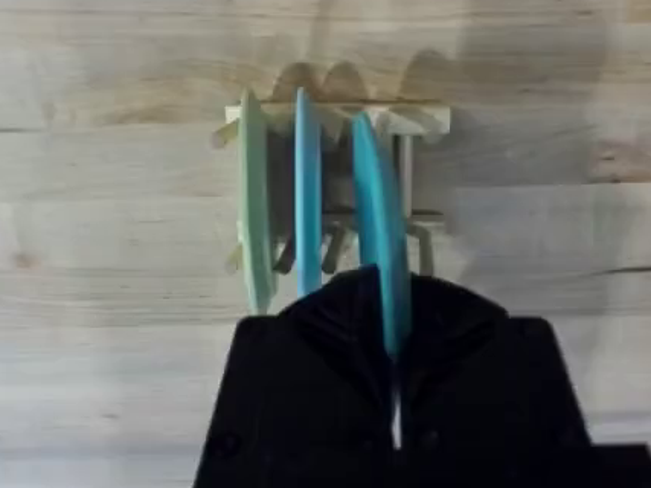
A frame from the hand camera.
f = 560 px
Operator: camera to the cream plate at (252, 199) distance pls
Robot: Roughly 24.1 centimeters
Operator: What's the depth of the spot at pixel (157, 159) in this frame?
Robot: Roughly 35.3 centimeters
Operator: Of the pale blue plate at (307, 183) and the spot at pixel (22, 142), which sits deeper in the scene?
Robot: The spot at pixel (22, 142)
